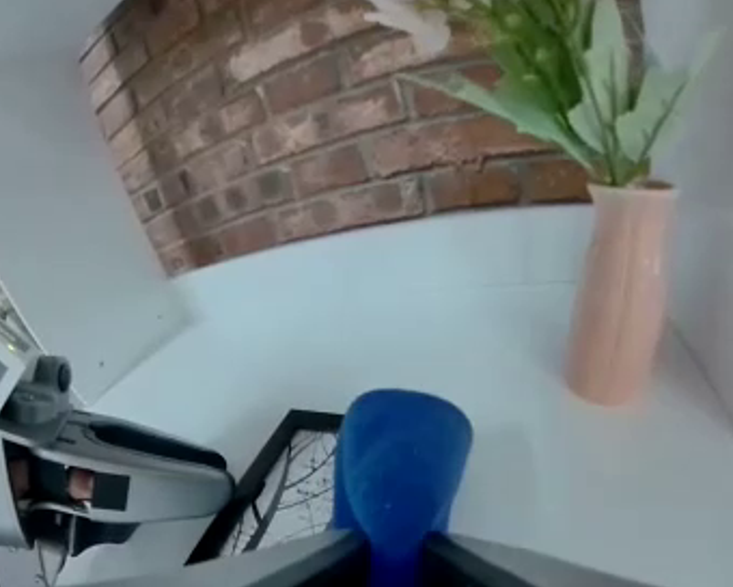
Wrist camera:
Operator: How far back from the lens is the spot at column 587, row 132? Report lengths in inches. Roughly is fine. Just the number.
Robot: 5
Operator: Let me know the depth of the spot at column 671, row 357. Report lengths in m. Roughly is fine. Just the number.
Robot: 0.18
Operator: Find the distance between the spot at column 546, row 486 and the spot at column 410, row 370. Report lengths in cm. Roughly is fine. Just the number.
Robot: 14
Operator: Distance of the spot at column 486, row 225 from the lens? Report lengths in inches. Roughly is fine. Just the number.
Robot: 13
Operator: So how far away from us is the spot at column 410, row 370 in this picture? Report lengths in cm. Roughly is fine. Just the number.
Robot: 26
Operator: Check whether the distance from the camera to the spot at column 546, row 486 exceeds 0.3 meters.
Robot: nope
